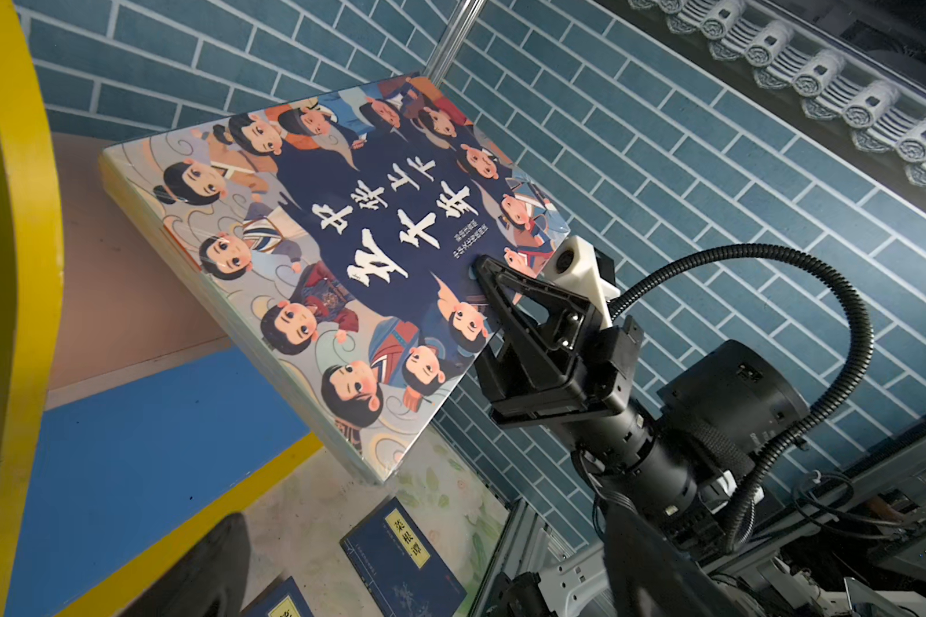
Prompt: Which is closer to the hand's fingertips, the ribbed black hose at column 789, row 437 or the big cartoon-face book at column 321, row 212?
Response: The big cartoon-face book.

